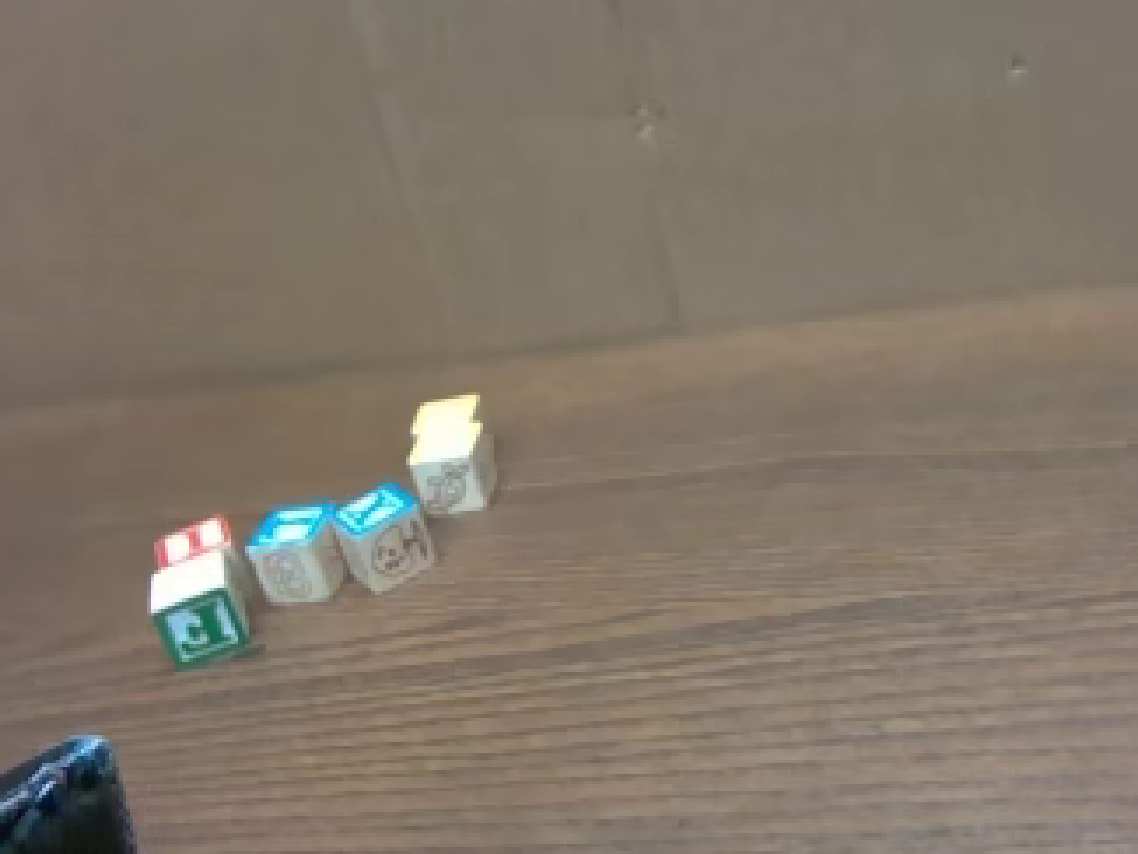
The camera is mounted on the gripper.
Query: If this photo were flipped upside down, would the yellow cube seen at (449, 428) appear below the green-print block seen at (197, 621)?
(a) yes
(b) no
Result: (a)
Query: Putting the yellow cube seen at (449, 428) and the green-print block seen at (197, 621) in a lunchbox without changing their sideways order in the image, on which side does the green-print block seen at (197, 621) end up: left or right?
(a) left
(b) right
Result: (a)
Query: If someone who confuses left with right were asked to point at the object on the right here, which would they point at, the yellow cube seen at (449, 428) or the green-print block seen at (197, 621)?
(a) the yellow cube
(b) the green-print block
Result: (b)
